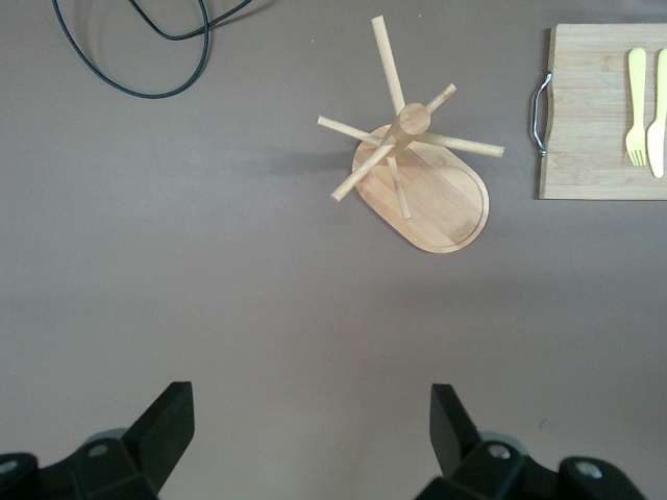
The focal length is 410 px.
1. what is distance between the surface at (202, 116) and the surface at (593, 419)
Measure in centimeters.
77.1
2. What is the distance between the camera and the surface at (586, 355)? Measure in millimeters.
630
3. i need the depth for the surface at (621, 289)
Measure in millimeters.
615
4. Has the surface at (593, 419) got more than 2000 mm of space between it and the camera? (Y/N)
N
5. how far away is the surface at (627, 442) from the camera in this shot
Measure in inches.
25.4
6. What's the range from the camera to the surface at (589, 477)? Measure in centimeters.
9.3
